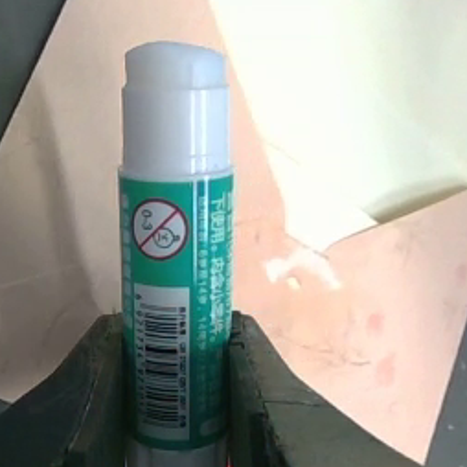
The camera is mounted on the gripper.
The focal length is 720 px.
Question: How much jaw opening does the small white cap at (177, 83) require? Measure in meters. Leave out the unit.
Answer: 0.017

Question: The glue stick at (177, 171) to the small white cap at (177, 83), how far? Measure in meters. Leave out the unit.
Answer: 0.014

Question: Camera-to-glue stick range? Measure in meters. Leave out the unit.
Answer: 0.114

